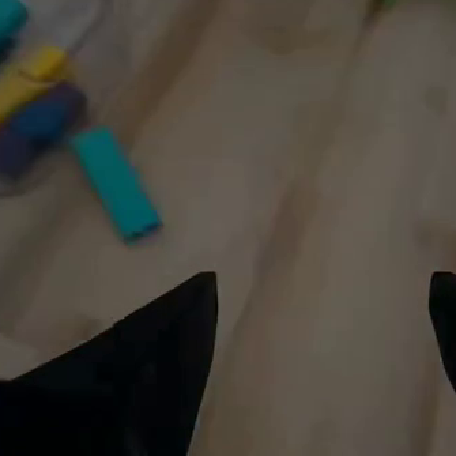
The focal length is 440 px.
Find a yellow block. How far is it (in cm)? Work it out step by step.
Location: (22, 83)
Opposite edges: (2, 74), (25, 104)
Apparent span = sqrt((25 - 2)^2 + (104 - 74)^2) = 38 px
Physical span: about 2.4 cm
Distance from the camera = focal length * physical span / apparent span = 440 * 2.4 / 38 = 27.8 cm
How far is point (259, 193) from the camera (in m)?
0.31
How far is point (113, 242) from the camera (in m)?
0.27
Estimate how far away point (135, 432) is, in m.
0.06
